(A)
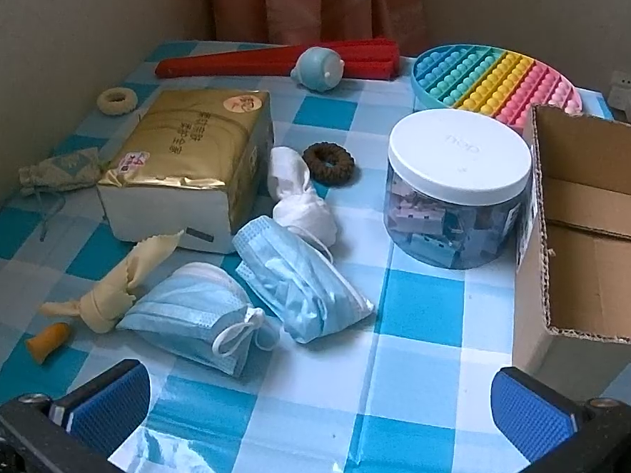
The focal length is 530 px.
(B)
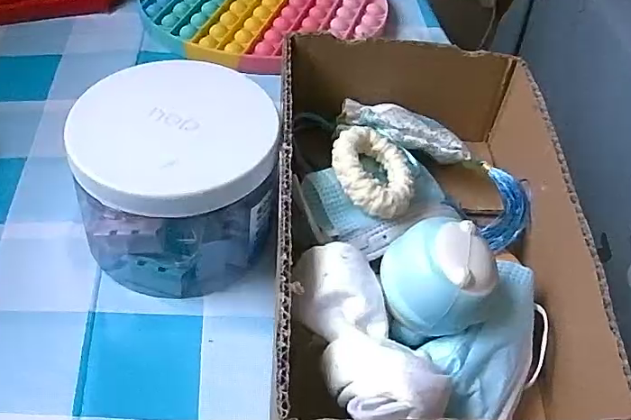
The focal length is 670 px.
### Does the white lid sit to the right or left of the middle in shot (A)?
right

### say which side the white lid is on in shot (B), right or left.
left

